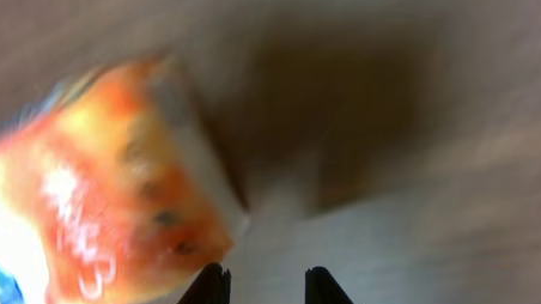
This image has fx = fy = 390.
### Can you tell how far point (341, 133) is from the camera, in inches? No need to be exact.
4 inches.

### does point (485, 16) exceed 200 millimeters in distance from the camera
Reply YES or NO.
NO.

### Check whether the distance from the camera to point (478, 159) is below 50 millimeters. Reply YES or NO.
NO.

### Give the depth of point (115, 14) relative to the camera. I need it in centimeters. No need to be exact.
10 centimeters.

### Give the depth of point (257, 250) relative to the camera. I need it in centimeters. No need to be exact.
12 centimeters.

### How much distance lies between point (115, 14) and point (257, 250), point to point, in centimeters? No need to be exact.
8 centimeters.

